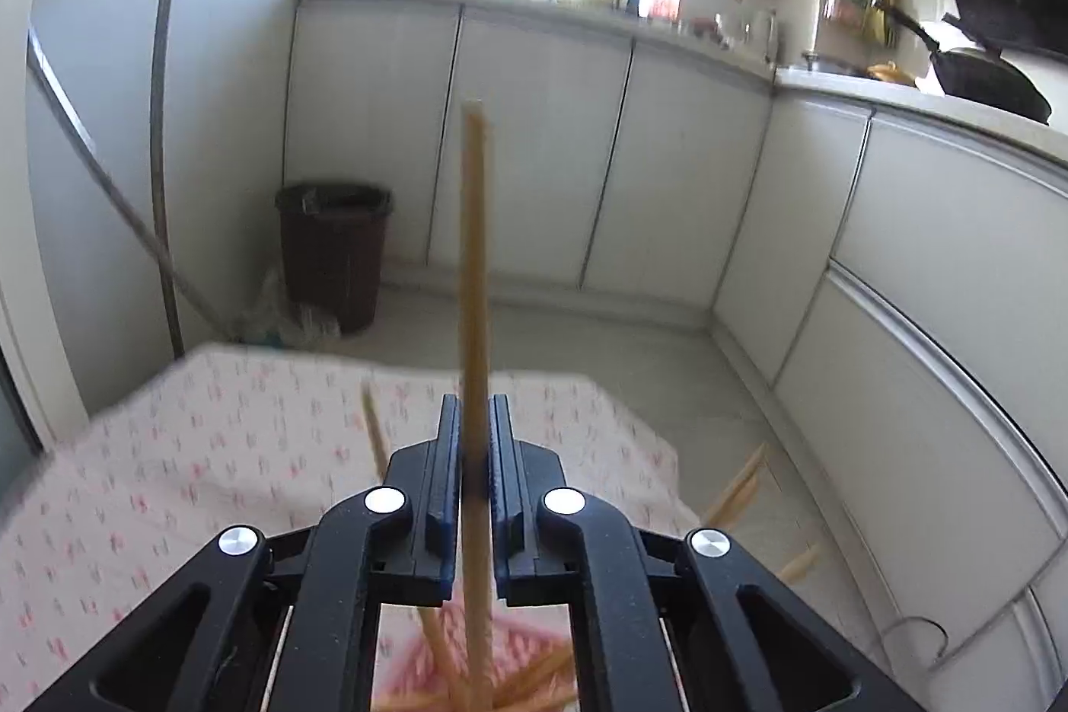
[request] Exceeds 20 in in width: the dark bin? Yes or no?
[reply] No.
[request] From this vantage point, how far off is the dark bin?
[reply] It's 33.9 in away.
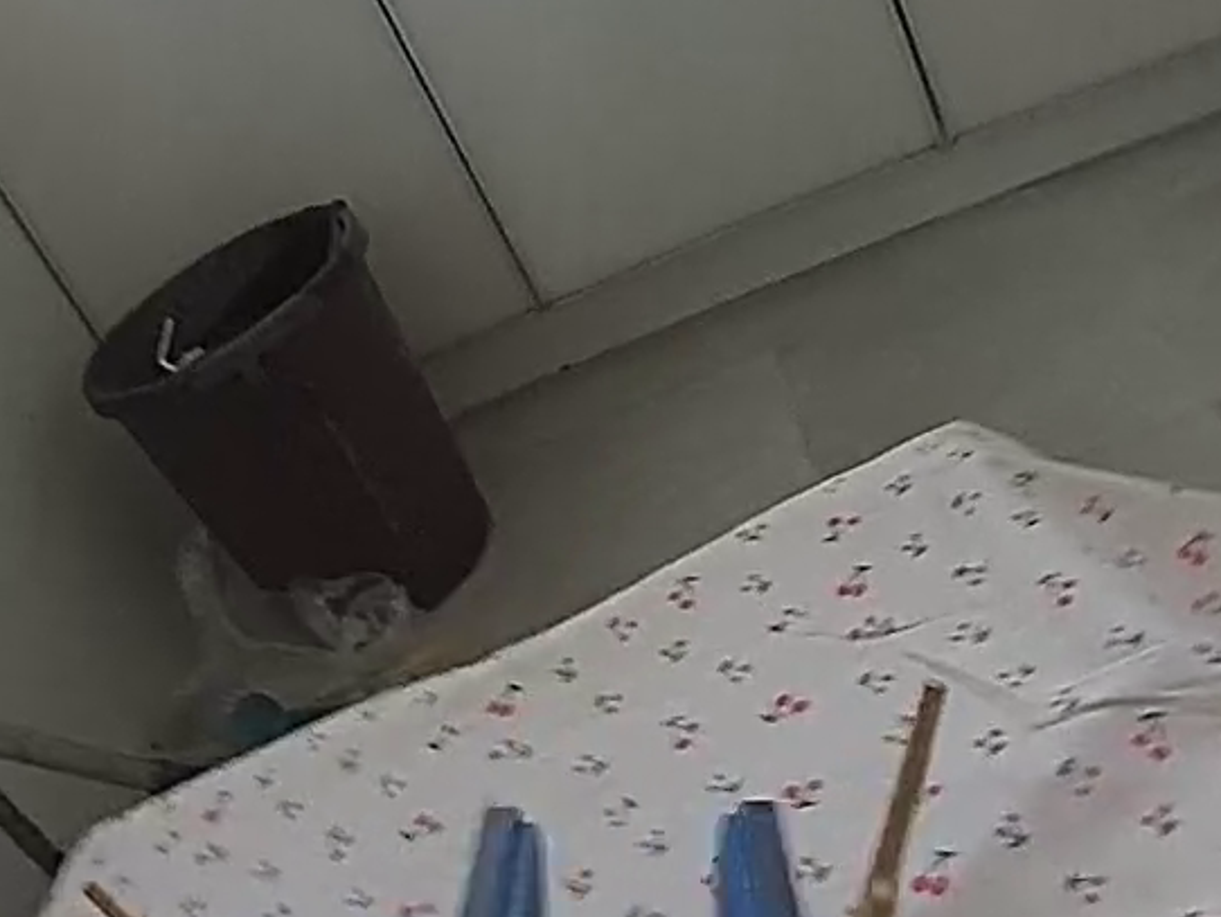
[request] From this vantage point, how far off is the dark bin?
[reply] It's 38.7 in away.
